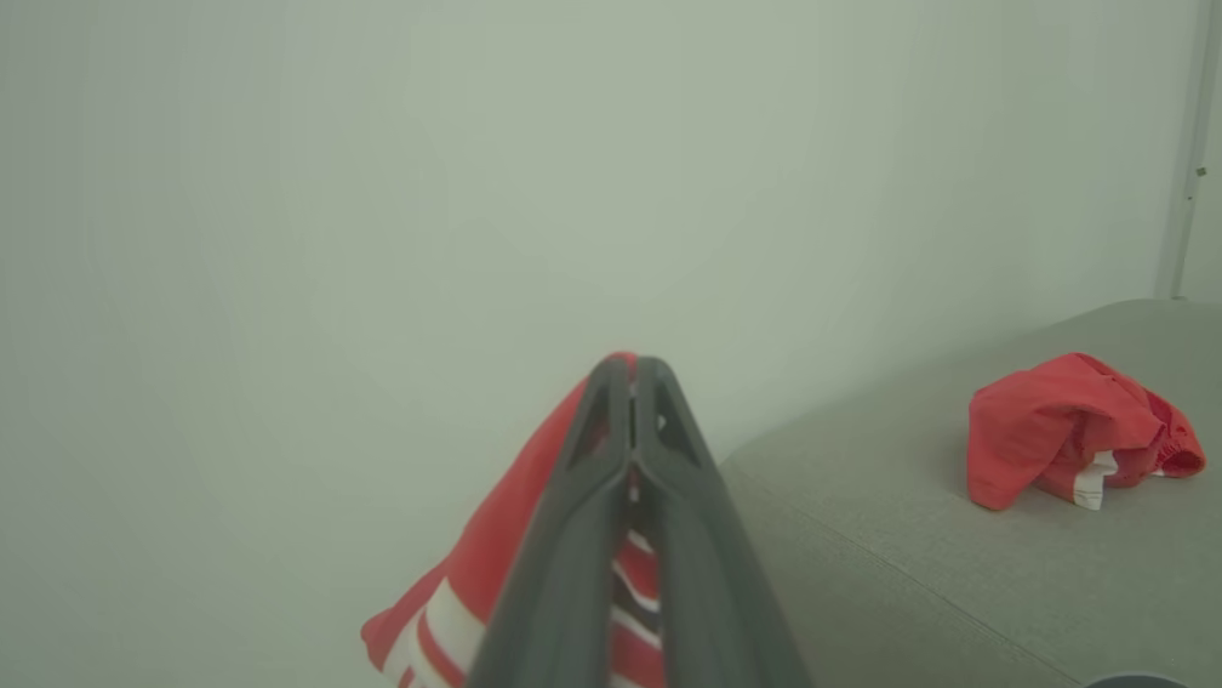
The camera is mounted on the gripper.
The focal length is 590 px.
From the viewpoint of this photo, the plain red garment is 48 cm away.
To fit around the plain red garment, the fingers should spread 13 cm.
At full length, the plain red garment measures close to 20 cm.
